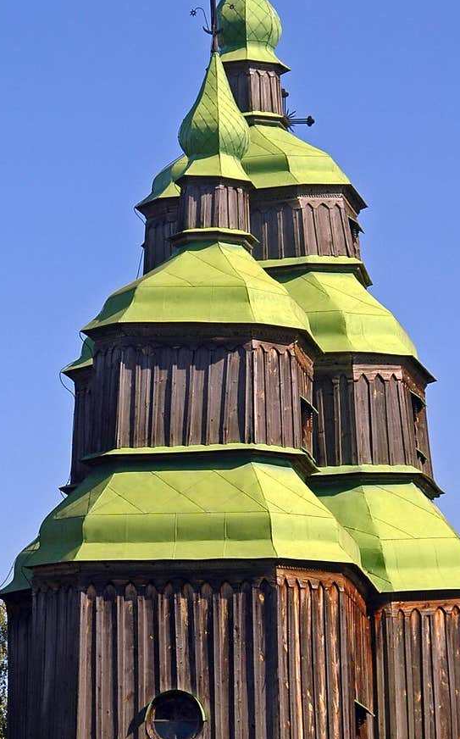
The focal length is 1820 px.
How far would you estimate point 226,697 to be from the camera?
28.4 m

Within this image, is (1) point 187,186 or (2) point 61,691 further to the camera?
(1) point 187,186

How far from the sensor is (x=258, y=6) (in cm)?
4365

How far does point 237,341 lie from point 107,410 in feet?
8.36

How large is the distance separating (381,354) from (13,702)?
1006 cm

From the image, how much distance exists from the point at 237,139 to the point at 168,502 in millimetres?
8953

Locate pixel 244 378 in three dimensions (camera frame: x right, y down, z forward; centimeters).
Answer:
(25, 15, 3118)

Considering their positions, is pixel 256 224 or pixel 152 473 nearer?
pixel 152 473

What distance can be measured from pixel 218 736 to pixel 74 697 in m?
2.38

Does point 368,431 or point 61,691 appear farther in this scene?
point 368,431

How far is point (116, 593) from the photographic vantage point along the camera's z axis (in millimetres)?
29012

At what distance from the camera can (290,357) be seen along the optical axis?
105ft

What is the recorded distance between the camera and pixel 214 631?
28.7m

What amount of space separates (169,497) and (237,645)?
8.97 feet

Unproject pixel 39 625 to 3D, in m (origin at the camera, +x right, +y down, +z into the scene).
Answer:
(-3.15, 4.23, 30.01)

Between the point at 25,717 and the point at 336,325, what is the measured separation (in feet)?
33.2

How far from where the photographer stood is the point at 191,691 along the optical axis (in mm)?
28374

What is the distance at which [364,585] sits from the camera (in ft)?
108

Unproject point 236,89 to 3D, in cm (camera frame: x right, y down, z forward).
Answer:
(16, -653, 4261)

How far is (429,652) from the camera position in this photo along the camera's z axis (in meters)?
33.9

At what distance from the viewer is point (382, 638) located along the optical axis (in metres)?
33.9
